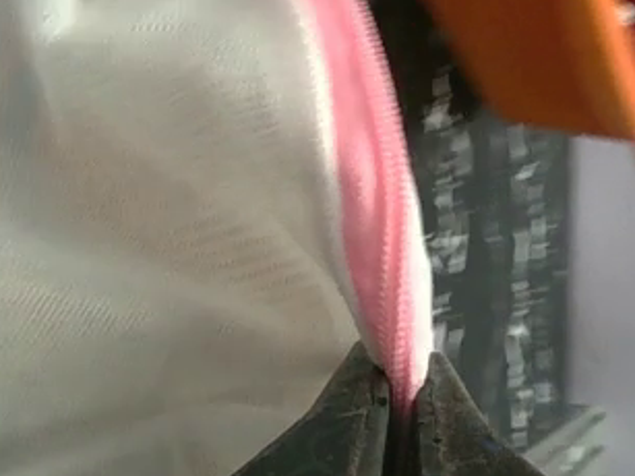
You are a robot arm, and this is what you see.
- What's the camera's distance to point (89, 348)?
- 0.191m
- Compared with point (106, 367), is point (377, 172) closer to the camera? (Y/N)
- Y
- Of the two, point (319, 357) and point (114, 174), which one is farther back?
- point (114, 174)
- distance from point (67, 220) to point (319, 357)?
- 0.069m
- Find the distance between point (321, 133) and the camera.
- 0.136m
- In this picture, how far from the camera is point (67, 220)?
- 0.194m
- How far is point (321, 133) from point (106, 367)?
- 0.082m
